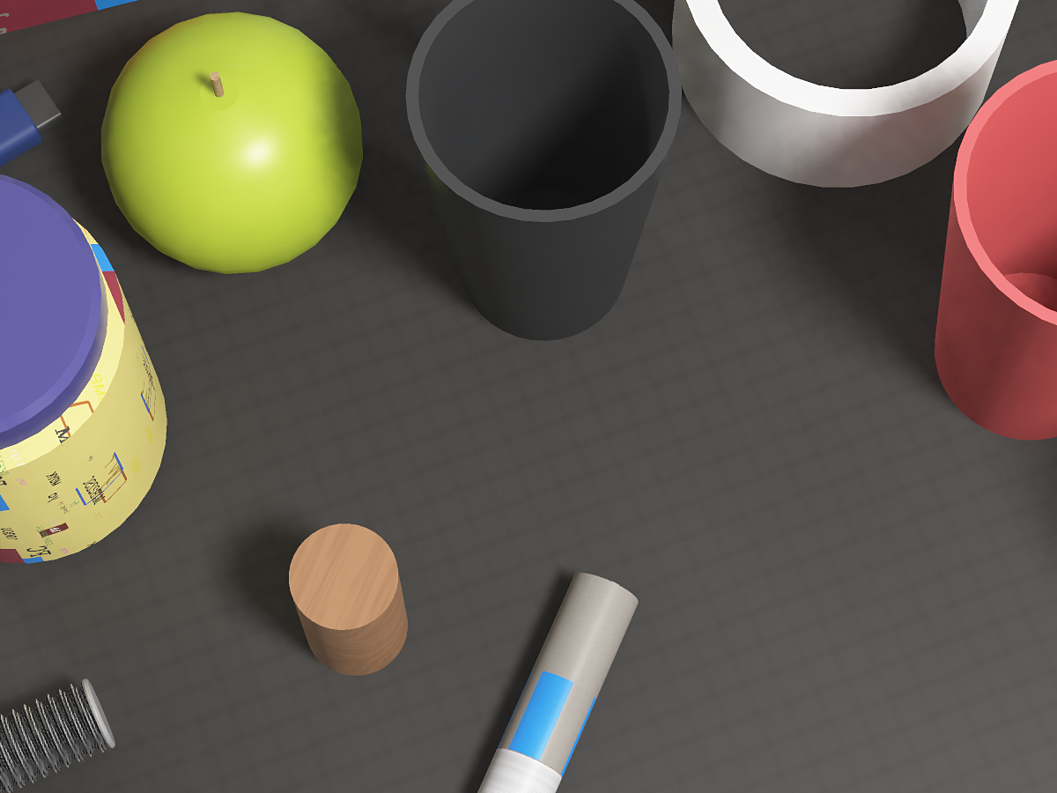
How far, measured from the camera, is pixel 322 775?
0.723m

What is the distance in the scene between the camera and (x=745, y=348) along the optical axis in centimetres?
76.0

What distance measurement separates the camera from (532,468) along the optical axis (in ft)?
2.458

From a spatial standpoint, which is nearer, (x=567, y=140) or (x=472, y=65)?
(x=472, y=65)

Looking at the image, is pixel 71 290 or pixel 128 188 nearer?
pixel 71 290

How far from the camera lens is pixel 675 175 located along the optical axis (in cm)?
77.6

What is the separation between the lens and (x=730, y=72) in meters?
0.735

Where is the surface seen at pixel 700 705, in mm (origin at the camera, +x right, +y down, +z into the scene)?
(45, 81, 728)

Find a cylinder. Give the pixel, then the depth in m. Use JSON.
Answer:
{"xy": [349, 598], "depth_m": 0.686}

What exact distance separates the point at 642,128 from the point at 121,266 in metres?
0.159

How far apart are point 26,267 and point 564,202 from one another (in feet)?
0.567

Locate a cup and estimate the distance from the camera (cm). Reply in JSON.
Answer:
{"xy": [544, 146], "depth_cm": 74.8}

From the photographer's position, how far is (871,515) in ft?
2.443

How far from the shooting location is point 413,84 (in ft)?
2.177

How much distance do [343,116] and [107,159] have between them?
0.063 m

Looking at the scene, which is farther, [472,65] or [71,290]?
[472,65]

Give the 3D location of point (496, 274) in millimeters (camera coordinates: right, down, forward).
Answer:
(-8, -31, 706)

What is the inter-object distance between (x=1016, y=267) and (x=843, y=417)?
0.063 metres

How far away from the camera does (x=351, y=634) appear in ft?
2.259
